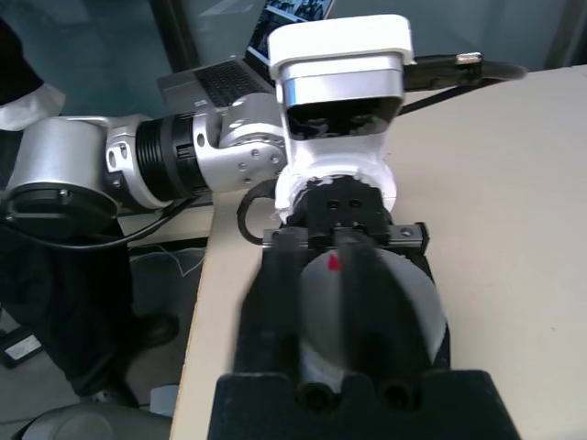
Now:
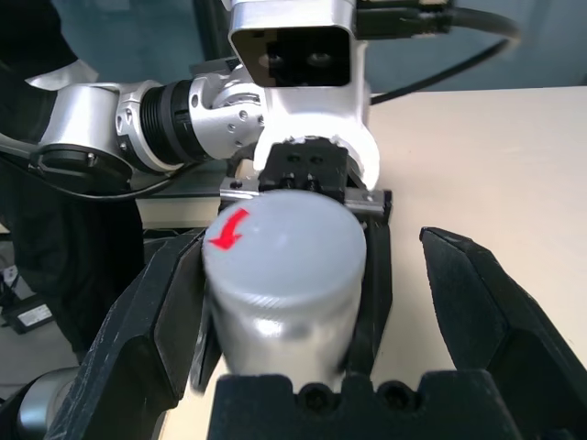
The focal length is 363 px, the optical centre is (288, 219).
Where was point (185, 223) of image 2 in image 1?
[170, 236]
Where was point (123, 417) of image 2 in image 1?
on the gripper
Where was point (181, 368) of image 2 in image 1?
on the gripper
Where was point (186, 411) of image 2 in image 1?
out of view
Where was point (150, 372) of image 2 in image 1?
on the gripper
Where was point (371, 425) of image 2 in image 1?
on the gripper
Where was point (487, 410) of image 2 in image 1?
on the gripper
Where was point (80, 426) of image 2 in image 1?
on the gripper
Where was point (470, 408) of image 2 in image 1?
on the gripper
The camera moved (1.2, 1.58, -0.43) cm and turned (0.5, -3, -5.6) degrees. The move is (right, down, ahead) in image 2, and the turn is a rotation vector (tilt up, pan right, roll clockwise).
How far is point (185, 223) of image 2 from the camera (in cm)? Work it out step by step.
Same point in image 1: (170, 236)
Lens distortion: small
Without the rotation = (170, 236) rotated by (-0.5, 3, 5.6) degrees = (189, 228)
Parallax in y = 228 - 223 = 5 px, too small to triangulate
Estimated depth ≈ 110.3 cm
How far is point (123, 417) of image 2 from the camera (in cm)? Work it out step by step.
Same point in image 1: it moves with the camera, so can't triangulate
Estimated depth ≈ 6.9 cm
